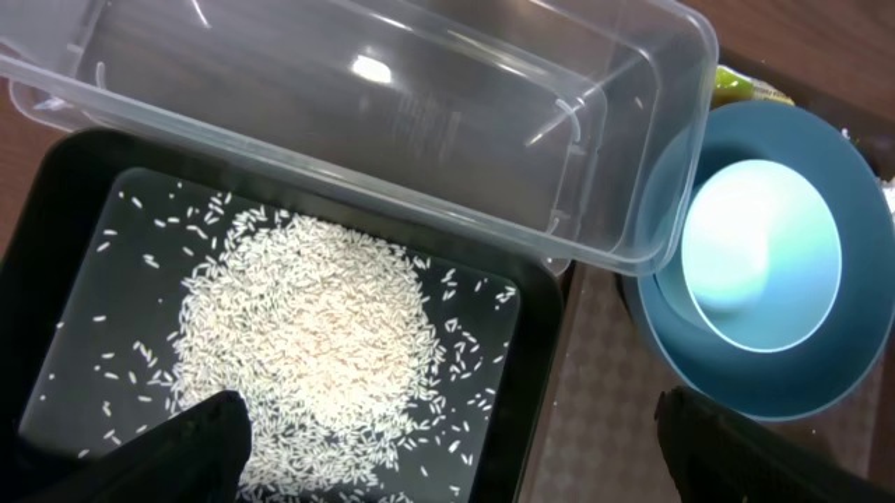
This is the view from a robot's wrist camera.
- The gripper needs to line up with the shallow black tray at <88, 161>; what side-to-side move does that take? (in metres)
- Left 0.188 m
- From where this photo was taken, how far away is the shallow black tray at <88, 161>? (in metres)
- Roughly 0.233 m
- up or down, end-effector frame, gripper line to the shallow black tray at <88, 161>, how far
(in metres)
- Up 0.012 m
